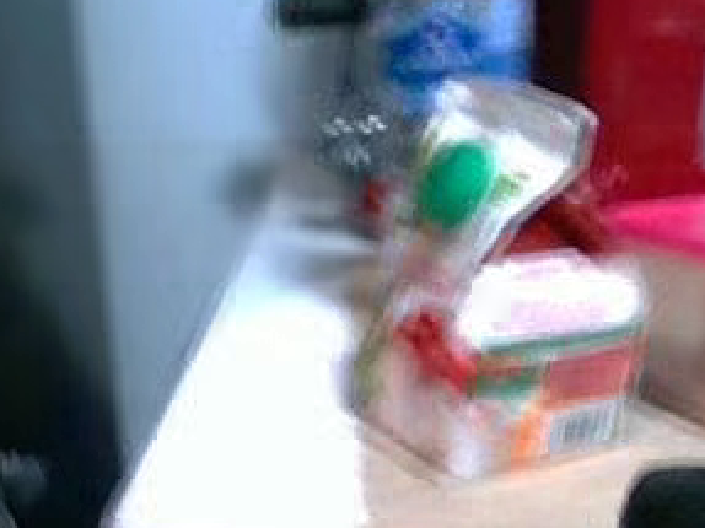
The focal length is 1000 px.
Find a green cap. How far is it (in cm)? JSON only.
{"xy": [458, 185], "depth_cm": 30.0}
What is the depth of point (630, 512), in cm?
10.2
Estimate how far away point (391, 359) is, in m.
0.326
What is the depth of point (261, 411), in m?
0.351
